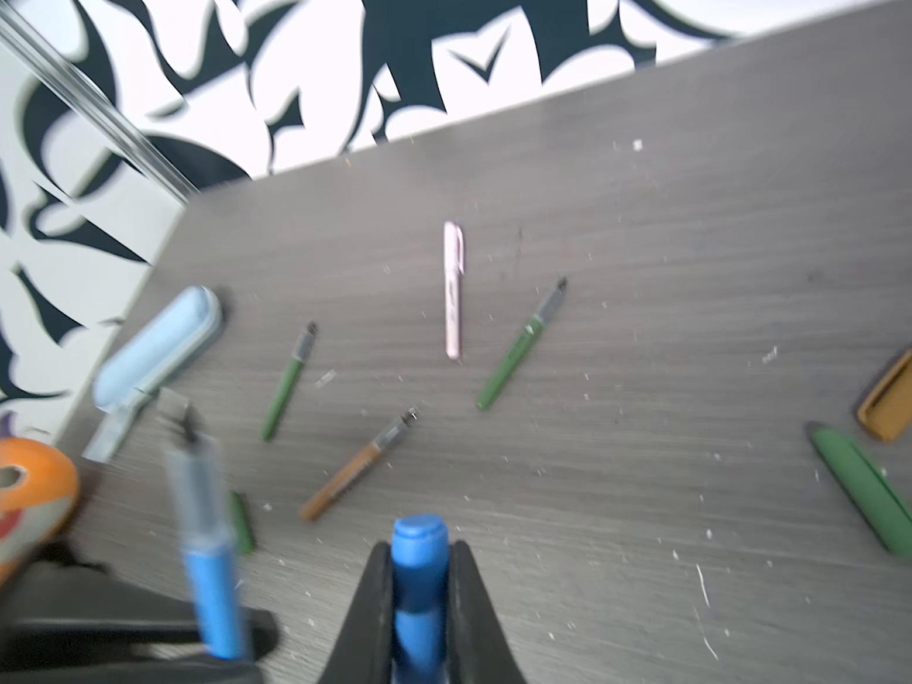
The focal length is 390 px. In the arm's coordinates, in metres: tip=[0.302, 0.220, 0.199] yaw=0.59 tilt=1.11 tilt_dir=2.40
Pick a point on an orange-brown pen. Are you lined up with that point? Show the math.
Orange-brown pen: pixel (392, 433)
Going straight down, the gripper lands at: (561, 598)
Gap right in the picture ≈ -0.115 m
Gap up in the picture ≈ 0.108 m
Picture right, in the arm's axes = (cos(yaw), sin(yaw)) = (cos(0.59), sin(0.59)) = (0.831, 0.556)
Picture up, in the arm's axes = (-sin(yaw), cos(yaw)) = (-0.556, 0.831)
Move = gap right · picture right + gap up · picture up = -0.115 · (0.831, 0.556) + 0.108 · (-0.556, 0.831) = (-0.156, 0.026) m
Goal = tip + move = (0.302, 0.220) + (-0.156, 0.026) = (0.146, 0.246) m
Distance to move = √((-0.156)² + 0.026²) = 0.158 m
Lined up (within 0.02 m)? 0.158 ≥ 0.02, so no
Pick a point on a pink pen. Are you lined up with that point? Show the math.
Pink pen: pixel (454, 239)
Going straight down, the gripper lands at: (561, 598)
Gap right in the picture ≈ -0.049 m
Gap up in the picture ≈ 0.282 m
Picture right, in the arm's axes = (cos(yaw), sin(yaw)) = (cos(0.59), sin(0.59)) = (0.831, 0.556)
Picture up, in the arm's axes = (-sin(yaw), cos(yaw)) = (-0.556, 0.831)
Move = gap right · picture right + gap up · picture up = -0.049 · (0.831, 0.556) + 0.282 · (-0.556, 0.831) = (-0.198, 0.207) m
Goal = tip + move = (0.302, 0.220) + (-0.198, 0.207) = (0.104, 0.427) m
Distance to move = √((-0.198)² + 0.207²) = 0.286 m
Lined up (within 0.02 m)? 0.286 ≥ 0.02, so no
